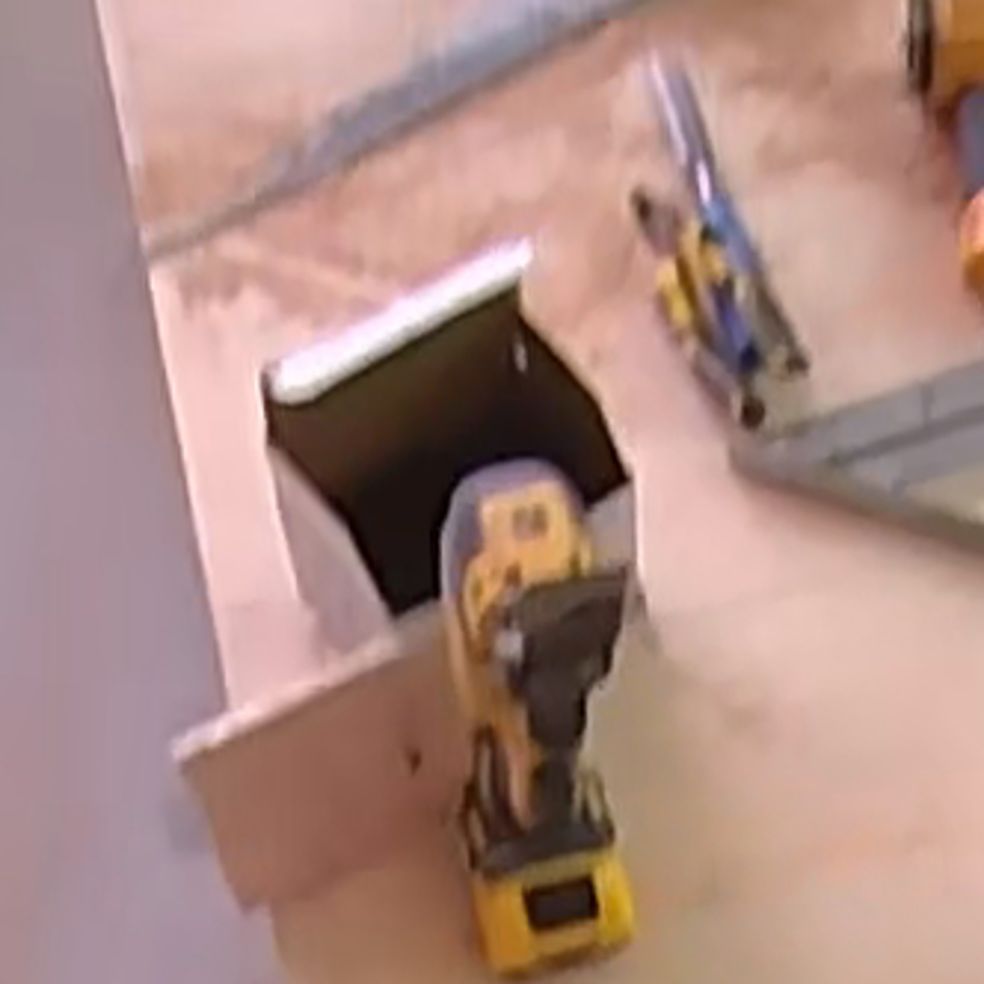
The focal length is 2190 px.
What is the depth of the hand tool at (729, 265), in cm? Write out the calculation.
Edge pixels: (649, 54), (784, 376)
Physical size across the line of sight ≈ 18.4 cm
Size in the image = √((784 − 649)² + (376 − 54)²) = 349 px
Depth = focal length × physical size / size in the image = 2190 × 18.4 / 349 = 115.5 cm
